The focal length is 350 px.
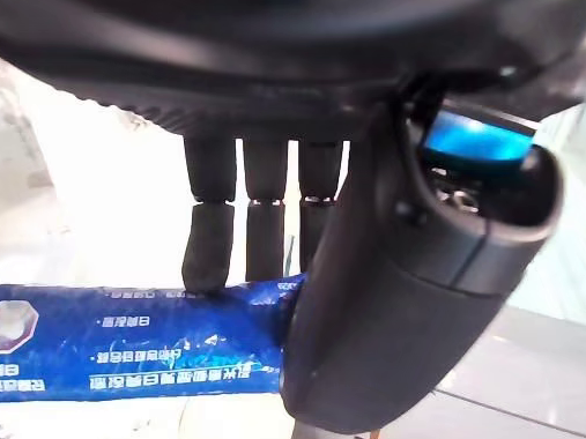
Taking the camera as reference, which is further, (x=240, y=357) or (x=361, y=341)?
(x=240, y=357)

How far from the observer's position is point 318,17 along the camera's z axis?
0.04 metres

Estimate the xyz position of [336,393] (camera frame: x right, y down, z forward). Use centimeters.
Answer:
(0.9, 3.7, 7.2)

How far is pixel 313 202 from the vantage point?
0.15m

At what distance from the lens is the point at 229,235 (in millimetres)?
134

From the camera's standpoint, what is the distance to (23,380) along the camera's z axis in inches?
4.02

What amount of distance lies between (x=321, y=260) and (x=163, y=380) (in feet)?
0.23

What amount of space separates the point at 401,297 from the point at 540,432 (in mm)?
1033

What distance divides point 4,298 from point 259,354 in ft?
0.26

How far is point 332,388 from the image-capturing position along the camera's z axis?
7.2 cm

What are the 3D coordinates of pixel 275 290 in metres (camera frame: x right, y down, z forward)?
(-0.006, 0.026, 0.124)

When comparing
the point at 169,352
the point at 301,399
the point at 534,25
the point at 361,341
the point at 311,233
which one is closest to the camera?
the point at 534,25

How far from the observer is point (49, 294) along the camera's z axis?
0.378 ft

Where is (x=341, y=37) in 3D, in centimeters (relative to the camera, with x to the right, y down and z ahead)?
(0.6, -2.2, 4.3)

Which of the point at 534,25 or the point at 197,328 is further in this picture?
the point at 197,328

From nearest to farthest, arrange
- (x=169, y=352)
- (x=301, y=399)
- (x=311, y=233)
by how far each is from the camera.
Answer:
(x=301, y=399), (x=169, y=352), (x=311, y=233)

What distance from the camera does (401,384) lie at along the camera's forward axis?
0.210 feet

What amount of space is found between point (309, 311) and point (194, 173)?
0.08 metres

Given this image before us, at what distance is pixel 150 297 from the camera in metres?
0.12

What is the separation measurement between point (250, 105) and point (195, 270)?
7.9cm

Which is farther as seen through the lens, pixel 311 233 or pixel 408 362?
pixel 311 233

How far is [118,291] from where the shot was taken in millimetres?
121

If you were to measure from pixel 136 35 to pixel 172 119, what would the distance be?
28 mm
